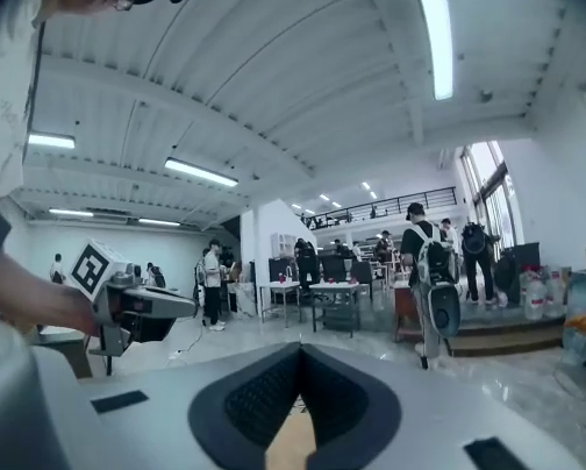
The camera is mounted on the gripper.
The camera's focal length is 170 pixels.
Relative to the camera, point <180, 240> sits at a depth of 520 centimeters.
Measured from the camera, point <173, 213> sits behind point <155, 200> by 74 centimeters.
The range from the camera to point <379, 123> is 213 centimeters.
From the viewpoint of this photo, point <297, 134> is 239 centimeters away.
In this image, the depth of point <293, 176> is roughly 368 centimeters.
